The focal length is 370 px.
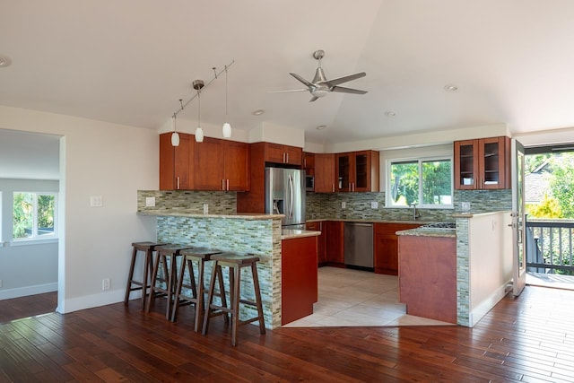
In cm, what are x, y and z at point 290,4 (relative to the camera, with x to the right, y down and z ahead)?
(3, -161, 323)

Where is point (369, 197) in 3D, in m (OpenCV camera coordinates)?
(1.53, 0.12, 6.99)

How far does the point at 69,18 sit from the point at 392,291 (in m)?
4.57

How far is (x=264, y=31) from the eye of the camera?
3.50 m

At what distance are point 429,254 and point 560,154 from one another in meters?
3.88

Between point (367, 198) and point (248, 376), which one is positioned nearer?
point (248, 376)

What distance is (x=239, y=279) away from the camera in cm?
332

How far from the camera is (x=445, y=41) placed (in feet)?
12.2

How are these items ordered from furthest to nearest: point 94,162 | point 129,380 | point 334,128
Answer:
1. point 334,128
2. point 94,162
3. point 129,380

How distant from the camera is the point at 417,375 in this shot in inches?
101

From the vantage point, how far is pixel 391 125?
5844 millimetres

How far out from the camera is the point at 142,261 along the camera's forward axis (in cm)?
477

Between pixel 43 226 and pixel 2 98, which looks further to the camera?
pixel 43 226

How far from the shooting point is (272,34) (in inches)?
140

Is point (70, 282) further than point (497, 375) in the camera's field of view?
Yes

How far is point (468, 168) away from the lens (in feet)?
18.2

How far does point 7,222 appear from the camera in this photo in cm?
611

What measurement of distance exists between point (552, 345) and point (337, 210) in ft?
14.9

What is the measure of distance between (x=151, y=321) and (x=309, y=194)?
13.4 ft

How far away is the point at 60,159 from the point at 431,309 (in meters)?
4.34

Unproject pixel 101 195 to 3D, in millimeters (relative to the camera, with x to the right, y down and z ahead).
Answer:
(-2167, 52, 4379)

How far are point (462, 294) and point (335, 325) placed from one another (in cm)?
126

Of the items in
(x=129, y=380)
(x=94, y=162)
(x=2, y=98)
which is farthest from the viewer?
(x=94, y=162)
